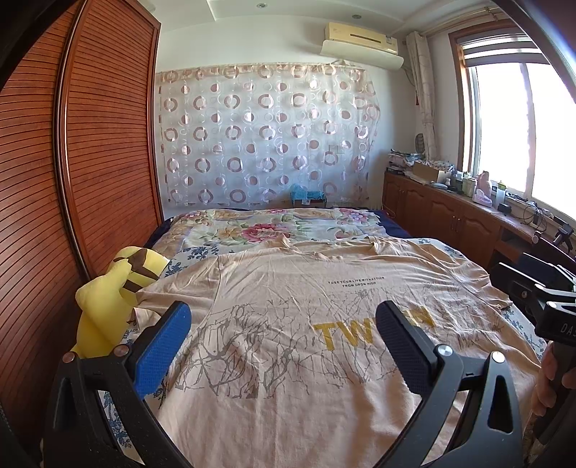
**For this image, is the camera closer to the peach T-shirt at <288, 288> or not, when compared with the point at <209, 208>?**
yes

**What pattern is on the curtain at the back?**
It has rows of ring-like circles on a pale, sheer fabric.

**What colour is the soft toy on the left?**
The soft toy is mostly yellow.

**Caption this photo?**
Shirt spread out in a bedroom

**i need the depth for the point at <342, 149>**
1.95 m or so.

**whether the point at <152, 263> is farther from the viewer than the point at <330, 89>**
no

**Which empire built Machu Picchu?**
The Inca Empire

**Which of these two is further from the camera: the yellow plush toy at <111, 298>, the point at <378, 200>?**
I'd go with the point at <378, 200>.

